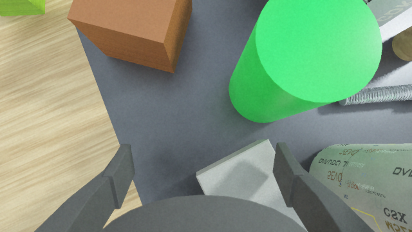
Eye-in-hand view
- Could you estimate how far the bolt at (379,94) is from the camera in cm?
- 17.4 centimeters or so.
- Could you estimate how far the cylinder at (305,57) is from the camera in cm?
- 9.7 centimeters or so.
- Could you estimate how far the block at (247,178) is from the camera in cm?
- 15.1 centimeters or so.
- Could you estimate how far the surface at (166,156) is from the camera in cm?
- 17.9 centimeters or so.
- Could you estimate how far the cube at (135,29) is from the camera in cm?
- 13.2 centimeters or so.
